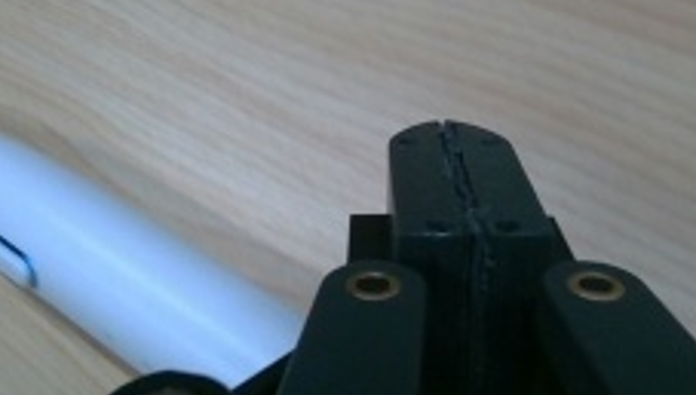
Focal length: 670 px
* **the spot at pixel (507,387) camera depth:** 8 centimetres.
* **direct distance the spot at pixel (617,179)–the handle located at (47,258):** 12 centimetres.
* **distance from camera to the spot at pixel (617,179):** 14 centimetres.
* **the spot at pixel (151,90) z-depth:** 18 centimetres.
* **the spot at pixel (630,84) distance to camera:** 15 centimetres.
* **distance to the handle located at (47,258) minus distance to the spot at pixel (443,353):** 6 centimetres.
* **the spot at pixel (59,173) z distance from camera:** 16 centimetres.
* **the spot at pixel (59,44) z-depth:** 19 centimetres.
